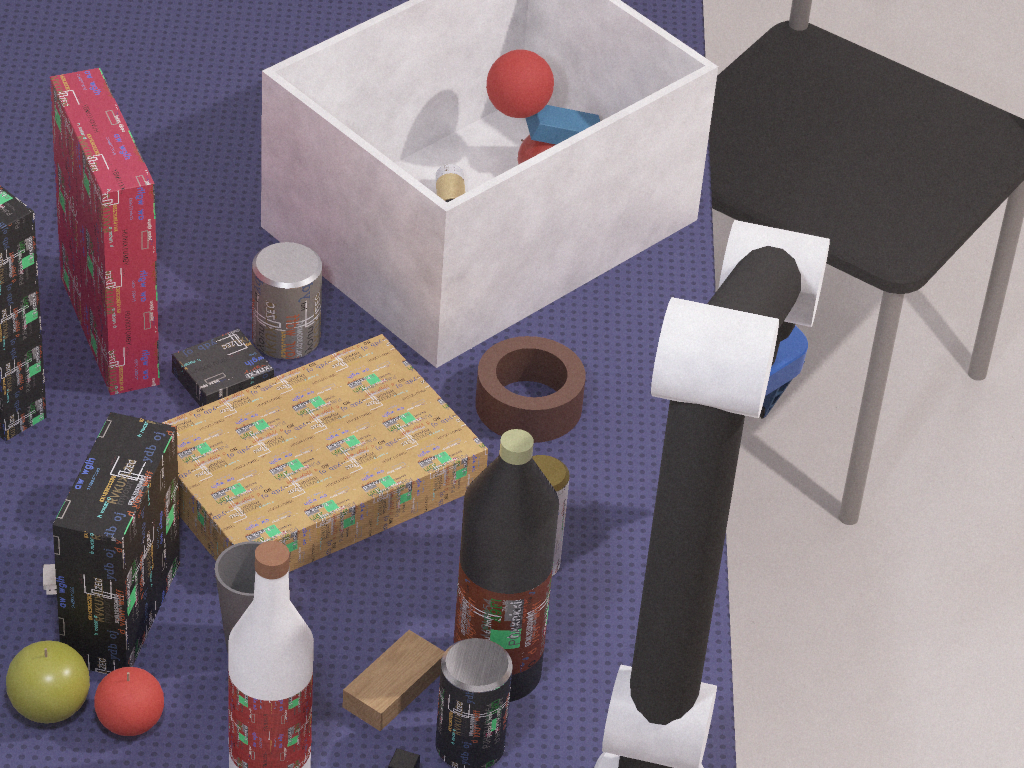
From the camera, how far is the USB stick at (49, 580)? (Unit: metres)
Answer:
about 2.92 metres
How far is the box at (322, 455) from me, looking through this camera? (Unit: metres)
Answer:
about 3.01 metres
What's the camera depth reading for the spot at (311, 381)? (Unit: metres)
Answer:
about 3.09 metres
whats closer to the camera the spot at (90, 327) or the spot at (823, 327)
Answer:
the spot at (90, 327)
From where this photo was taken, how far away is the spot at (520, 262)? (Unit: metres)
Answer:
about 3.20 metres
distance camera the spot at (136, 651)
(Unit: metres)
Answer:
about 2.86 metres
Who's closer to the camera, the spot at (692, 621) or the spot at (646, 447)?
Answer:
the spot at (692, 621)
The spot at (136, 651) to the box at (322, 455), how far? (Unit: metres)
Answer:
about 0.29 metres
